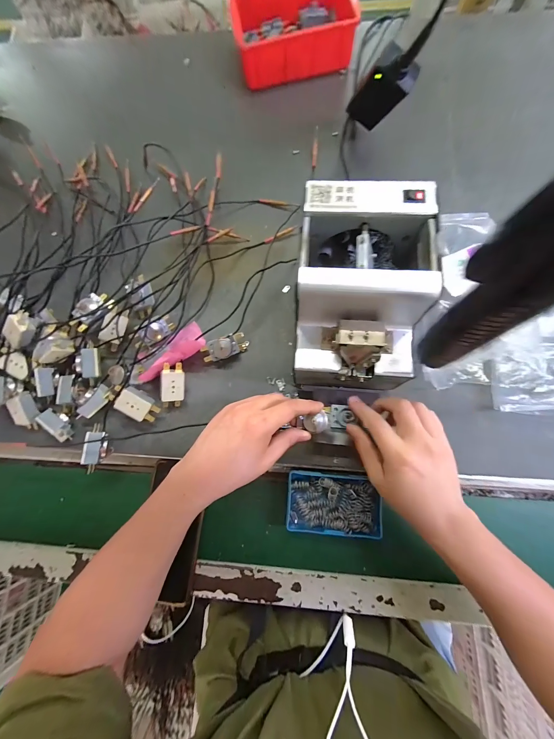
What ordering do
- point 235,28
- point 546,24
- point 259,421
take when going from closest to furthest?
point 259,421
point 235,28
point 546,24

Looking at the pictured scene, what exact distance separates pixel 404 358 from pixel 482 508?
12.98 inches

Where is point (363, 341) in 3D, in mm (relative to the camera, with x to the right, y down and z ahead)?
(86, -28, 276)

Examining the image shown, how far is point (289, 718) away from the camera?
0.770 ft

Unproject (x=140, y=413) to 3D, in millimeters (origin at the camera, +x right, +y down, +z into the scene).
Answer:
(-170, 55, 348)

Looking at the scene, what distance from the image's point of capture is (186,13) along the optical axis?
103.5cm

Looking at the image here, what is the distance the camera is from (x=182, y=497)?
0.813ft

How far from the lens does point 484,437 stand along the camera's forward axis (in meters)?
0.340

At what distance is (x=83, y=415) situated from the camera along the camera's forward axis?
0.357 meters

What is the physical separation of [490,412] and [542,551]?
8.73 inches

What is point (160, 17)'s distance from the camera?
1.103 meters

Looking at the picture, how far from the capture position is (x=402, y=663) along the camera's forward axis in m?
0.325

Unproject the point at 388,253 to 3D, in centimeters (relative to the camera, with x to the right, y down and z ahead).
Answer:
(12.8, -13.3, 32.0)

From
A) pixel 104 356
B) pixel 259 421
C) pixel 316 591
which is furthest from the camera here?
pixel 104 356

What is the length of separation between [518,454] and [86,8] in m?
2.379

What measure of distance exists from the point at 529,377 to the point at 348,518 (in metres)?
0.269

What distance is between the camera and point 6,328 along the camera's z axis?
0.355m

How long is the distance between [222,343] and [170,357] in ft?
0.224

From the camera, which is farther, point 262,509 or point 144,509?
point 262,509

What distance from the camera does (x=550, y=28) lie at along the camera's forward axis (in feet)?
4.023

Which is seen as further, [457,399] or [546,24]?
[546,24]

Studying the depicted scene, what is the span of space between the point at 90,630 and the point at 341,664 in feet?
0.837

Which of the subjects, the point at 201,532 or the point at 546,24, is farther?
the point at 546,24
